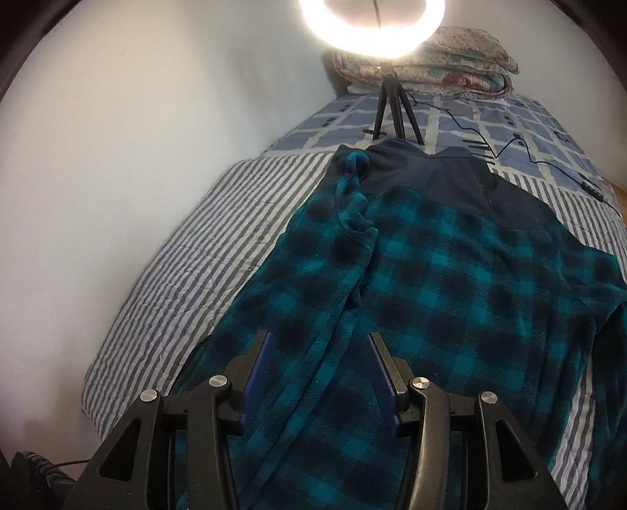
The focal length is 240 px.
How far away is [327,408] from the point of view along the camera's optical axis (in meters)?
0.174

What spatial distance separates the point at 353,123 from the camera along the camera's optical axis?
1.958 ft

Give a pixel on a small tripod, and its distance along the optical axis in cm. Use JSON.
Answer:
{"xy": [395, 106], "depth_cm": 37.5}

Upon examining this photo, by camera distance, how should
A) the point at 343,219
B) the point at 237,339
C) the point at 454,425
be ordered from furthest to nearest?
the point at 343,219 > the point at 237,339 > the point at 454,425

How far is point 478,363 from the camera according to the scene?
153 mm

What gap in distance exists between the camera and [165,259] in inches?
15.23

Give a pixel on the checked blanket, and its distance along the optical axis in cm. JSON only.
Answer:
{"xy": [489, 130], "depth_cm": 43.1}

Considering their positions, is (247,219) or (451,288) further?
(247,219)

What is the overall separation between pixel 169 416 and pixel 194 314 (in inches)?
9.87

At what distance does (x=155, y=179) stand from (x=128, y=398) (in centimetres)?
43.2

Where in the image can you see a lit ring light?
[313, 15]

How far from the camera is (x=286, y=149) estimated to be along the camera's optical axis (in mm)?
587

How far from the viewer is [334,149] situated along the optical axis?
50.1cm

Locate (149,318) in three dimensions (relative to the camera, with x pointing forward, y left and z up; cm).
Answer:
(31.2, 26.2, -7.5)

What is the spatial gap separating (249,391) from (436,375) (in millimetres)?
155

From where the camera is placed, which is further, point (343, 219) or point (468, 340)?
point (343, 219)

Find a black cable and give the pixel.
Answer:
[528,156]

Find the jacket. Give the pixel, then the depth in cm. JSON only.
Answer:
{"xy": [450, 294], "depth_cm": 19.7}

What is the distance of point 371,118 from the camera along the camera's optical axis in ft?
1.938

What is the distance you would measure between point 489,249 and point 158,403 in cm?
29.4

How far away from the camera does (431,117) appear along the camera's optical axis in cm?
52.3

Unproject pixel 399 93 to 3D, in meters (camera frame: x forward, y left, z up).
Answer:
(0.362, -0.169, 0.353)
